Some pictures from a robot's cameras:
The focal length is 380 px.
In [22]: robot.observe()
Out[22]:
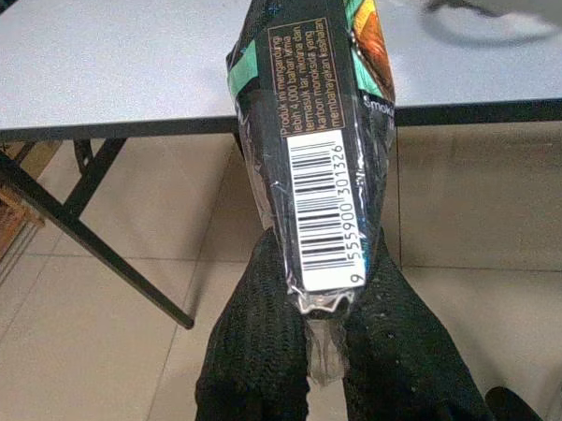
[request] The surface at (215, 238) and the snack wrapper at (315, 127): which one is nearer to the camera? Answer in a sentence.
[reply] Pretty sure it's the snack wrapper at (315, 127).
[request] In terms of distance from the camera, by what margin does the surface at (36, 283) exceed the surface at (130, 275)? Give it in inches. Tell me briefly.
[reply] Close to 15.2in.
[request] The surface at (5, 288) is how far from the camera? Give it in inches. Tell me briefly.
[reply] Looks like 43.4in.
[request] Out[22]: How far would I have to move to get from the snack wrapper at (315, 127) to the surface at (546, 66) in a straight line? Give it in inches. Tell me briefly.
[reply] Around 7.3in.
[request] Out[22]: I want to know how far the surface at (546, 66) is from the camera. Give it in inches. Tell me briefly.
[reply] Somewhere near 7.6in.
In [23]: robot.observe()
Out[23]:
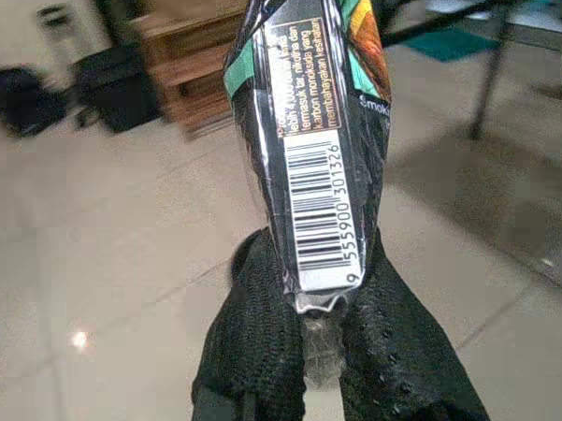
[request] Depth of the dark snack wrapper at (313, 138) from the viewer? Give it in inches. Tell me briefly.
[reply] 2.8in from the camera.
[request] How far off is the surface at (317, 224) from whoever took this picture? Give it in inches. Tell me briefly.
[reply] 2.6in from the camera.
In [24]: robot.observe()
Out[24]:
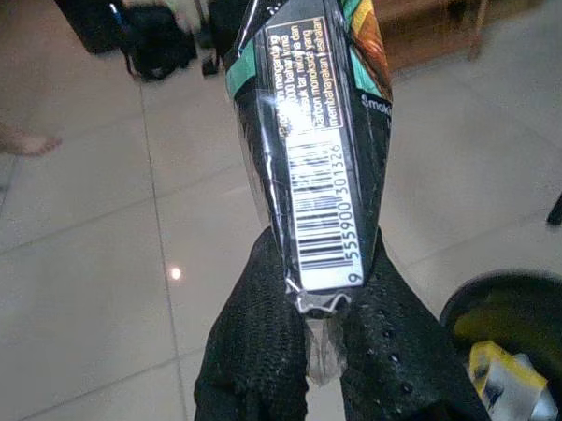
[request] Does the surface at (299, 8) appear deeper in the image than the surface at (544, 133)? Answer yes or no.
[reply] no
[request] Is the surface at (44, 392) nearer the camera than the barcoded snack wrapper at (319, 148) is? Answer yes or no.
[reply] no
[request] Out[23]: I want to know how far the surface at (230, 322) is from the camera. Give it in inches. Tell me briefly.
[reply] Roughly 2.6in.
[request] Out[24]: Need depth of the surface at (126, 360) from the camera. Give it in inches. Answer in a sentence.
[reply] The surface at (126, 360) sits about 33.1in away.
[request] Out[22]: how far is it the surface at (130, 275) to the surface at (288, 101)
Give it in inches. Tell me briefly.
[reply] 27.7in
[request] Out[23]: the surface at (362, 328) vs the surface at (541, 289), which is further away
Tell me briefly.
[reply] The surface at (541, 289).
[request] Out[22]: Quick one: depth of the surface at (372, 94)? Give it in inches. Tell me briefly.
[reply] Roughly 3.1in.
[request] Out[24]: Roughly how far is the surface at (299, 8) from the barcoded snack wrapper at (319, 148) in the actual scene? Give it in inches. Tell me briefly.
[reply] Best guess: 1.4in.
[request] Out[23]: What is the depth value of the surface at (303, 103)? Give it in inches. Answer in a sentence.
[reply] It's 2.9in away.
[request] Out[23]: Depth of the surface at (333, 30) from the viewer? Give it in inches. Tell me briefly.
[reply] Roughly 3.1in.
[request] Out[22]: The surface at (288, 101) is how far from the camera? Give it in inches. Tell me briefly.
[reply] Somewhere near 3.1in.
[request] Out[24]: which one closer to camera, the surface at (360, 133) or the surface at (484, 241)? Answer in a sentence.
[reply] The surface at (360, 133) sits closer.
